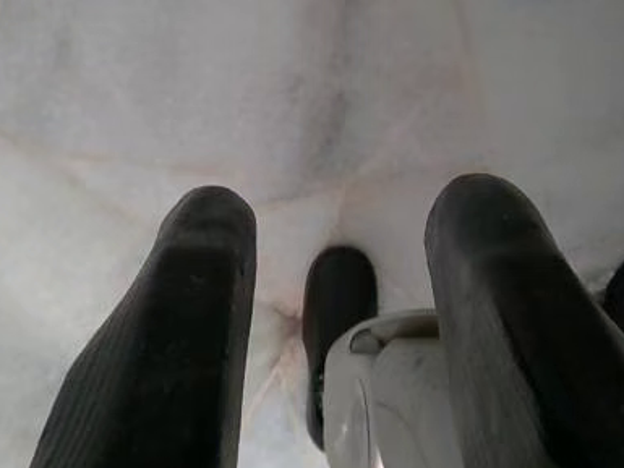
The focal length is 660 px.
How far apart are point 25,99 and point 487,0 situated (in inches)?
17.65

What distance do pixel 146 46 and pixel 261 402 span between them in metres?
0.355

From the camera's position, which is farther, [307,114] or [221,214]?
[307,114]

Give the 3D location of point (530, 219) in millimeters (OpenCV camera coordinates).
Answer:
(29, -2, 88)

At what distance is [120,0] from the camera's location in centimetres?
60.5

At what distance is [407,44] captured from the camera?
608mm

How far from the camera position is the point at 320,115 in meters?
0.616

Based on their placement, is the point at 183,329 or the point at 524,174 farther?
the point at 524,174

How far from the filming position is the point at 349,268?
614mm

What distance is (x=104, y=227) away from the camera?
2.058 feet

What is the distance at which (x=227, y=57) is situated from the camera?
610 mm

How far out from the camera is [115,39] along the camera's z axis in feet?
1.997

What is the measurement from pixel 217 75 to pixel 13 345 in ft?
1.069

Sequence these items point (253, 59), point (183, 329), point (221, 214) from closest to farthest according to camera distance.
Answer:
point (183, 329) < point (221, 214) < point (253, 59)

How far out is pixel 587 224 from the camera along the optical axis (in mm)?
627

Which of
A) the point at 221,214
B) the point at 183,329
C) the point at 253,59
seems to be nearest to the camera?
the point at 183,329

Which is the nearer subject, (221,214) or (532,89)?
(221,214)

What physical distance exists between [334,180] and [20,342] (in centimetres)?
34.0

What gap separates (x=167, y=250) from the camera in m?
0.077

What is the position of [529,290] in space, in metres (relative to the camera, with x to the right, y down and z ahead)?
(0.023, 0.006, 0.072)

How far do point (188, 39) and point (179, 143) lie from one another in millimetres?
99

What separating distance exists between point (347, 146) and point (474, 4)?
179 millimetres

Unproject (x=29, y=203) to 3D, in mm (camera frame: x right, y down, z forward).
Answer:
(-270, -30, 626)
